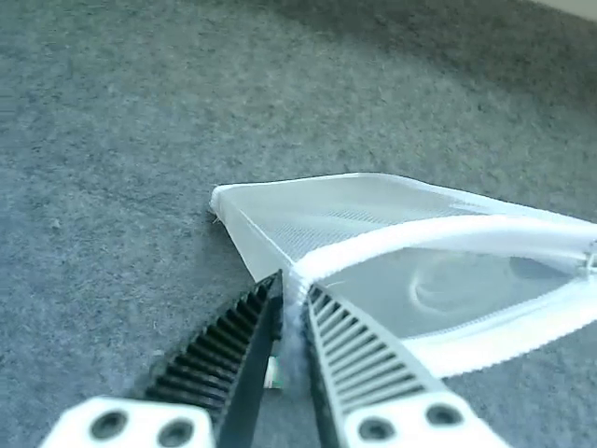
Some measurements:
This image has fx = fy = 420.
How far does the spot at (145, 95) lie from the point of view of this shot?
That's 0.333 meters.
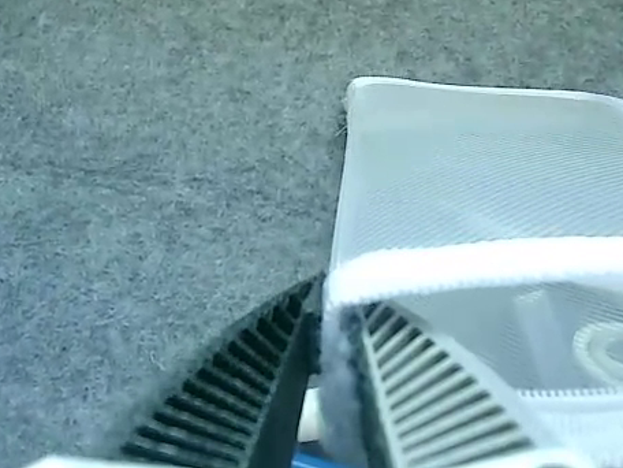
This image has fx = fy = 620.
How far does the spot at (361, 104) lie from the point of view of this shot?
That's 0.299 meters.
